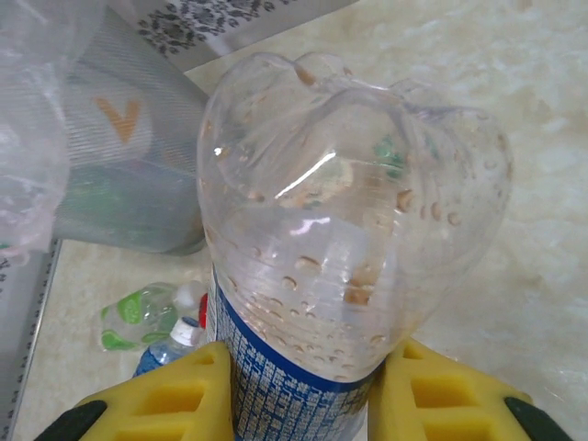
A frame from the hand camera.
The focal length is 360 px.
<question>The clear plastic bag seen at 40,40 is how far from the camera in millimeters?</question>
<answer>226</answer>
